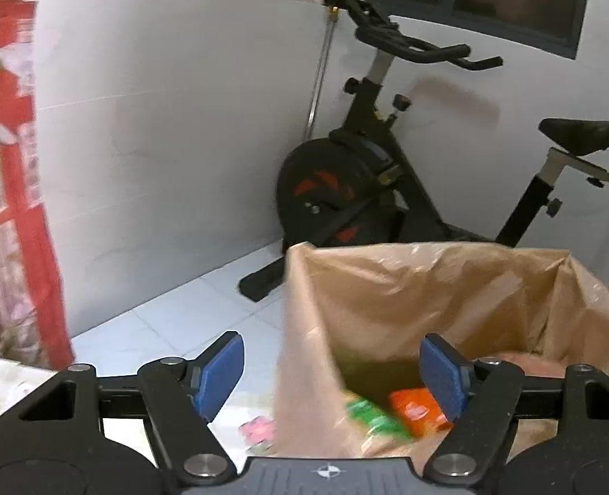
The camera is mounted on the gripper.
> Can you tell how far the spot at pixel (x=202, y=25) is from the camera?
Around 1.079 m.
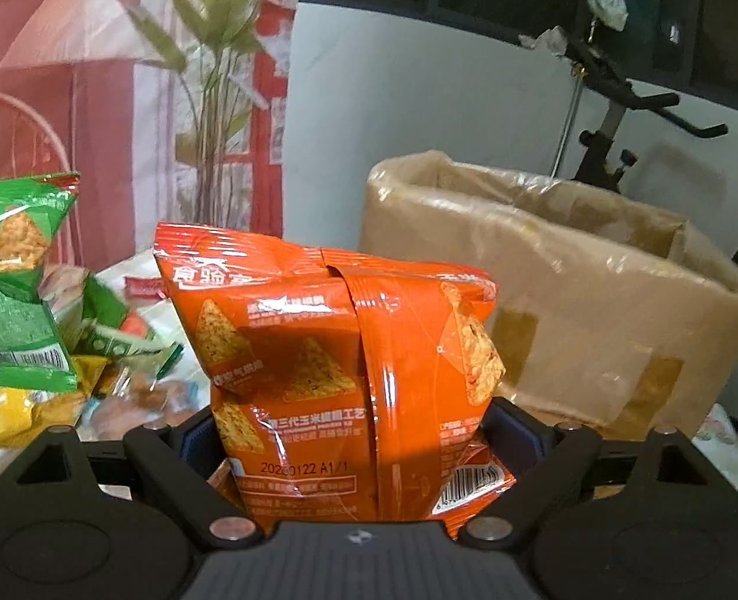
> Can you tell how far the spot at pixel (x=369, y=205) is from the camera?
Around 0.287 m.
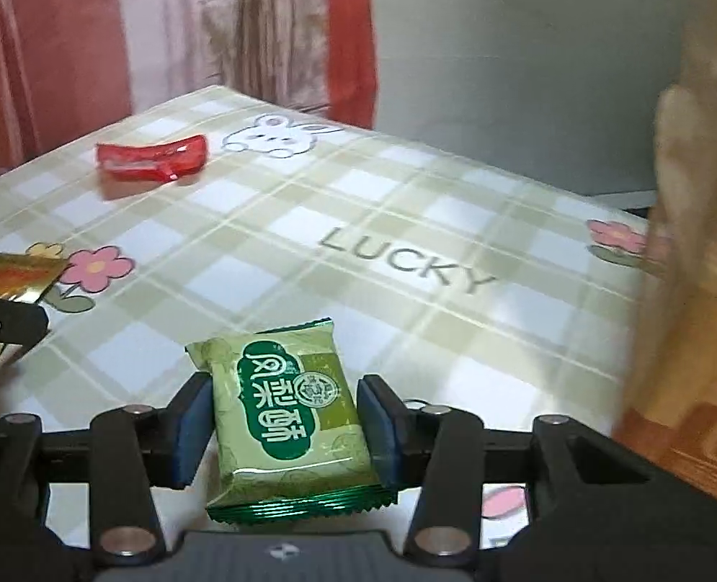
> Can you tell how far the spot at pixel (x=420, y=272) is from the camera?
Around 0.265 m.
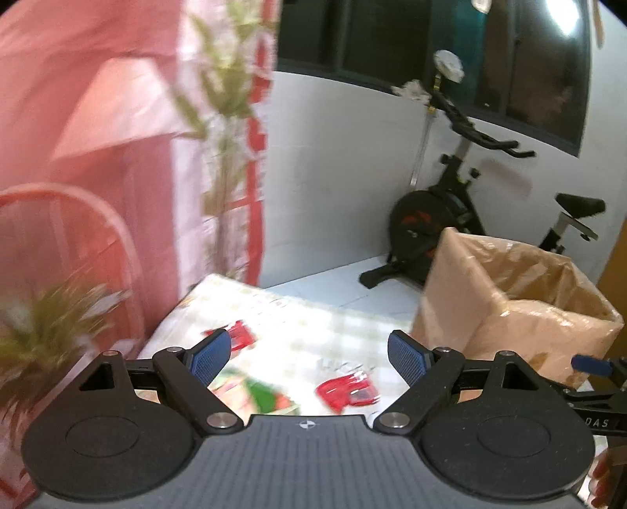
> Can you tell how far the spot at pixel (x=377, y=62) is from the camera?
Around 1.273 m.
